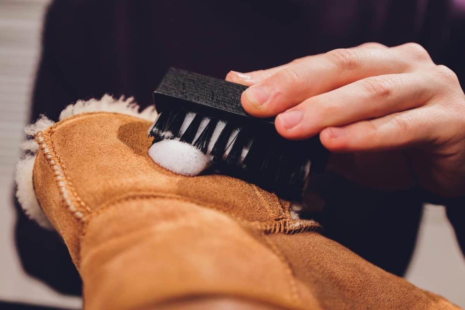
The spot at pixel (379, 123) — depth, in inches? 8.3
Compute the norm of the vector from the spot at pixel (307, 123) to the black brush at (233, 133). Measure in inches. 1.6
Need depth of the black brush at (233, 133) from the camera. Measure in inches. 8.3
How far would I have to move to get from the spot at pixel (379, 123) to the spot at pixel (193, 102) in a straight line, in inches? 4.0
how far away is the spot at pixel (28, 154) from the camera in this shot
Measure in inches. 8.4
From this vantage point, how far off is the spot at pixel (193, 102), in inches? 8.1
